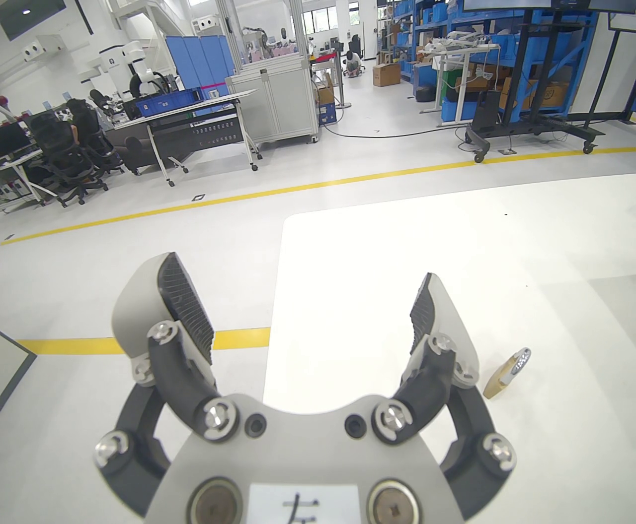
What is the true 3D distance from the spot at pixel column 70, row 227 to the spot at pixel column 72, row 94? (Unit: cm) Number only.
397.4
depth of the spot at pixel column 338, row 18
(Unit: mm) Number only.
5457
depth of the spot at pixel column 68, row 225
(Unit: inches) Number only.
100.7
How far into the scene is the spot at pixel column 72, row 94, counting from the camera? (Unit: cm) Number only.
422.3
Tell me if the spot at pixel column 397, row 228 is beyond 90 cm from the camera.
no
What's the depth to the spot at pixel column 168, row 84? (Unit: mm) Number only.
2892
